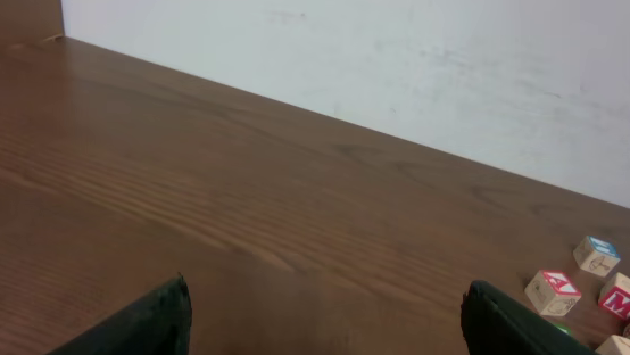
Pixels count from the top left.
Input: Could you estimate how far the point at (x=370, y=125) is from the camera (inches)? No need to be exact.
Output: 24 in
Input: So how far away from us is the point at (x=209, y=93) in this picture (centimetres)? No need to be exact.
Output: 58 cm
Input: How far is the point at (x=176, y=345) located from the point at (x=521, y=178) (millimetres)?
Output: 611 mm
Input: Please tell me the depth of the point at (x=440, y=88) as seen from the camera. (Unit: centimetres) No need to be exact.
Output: 55 cm
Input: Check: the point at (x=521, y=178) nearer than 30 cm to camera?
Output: nope
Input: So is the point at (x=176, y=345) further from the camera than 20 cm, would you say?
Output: nope
